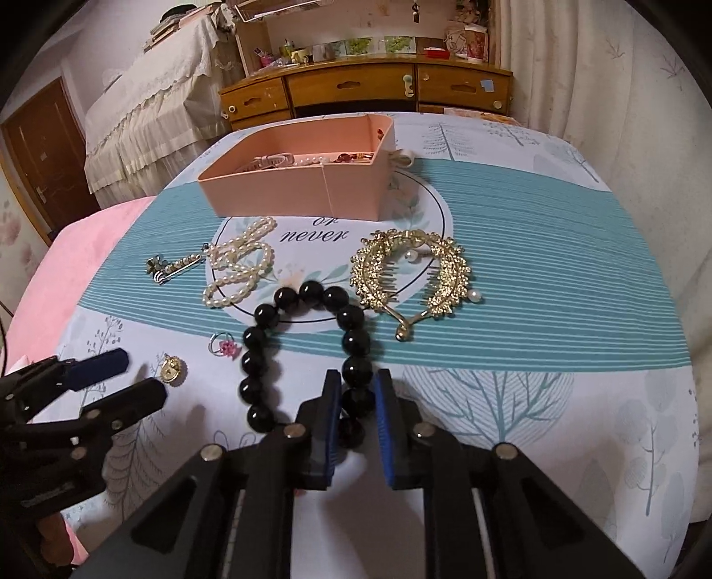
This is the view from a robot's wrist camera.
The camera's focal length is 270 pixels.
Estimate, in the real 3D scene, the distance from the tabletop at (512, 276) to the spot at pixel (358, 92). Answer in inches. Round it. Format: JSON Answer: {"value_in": 39}
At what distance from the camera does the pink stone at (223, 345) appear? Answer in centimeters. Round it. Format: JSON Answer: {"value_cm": 15}
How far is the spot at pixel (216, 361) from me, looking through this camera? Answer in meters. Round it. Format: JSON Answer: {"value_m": 0.15}
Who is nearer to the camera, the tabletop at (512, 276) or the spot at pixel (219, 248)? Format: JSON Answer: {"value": "tabletop at (512, 276)"}
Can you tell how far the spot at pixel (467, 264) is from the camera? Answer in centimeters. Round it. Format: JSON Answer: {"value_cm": 17}
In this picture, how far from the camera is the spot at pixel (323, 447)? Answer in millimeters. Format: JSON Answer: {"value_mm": 72}
